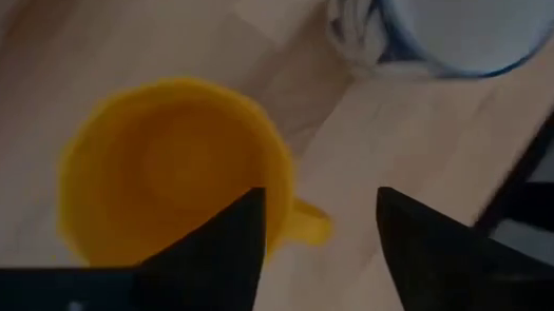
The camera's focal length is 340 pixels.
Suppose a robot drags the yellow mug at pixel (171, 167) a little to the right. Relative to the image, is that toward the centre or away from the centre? Toward the centre.
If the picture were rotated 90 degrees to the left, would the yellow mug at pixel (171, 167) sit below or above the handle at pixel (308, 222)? Below.
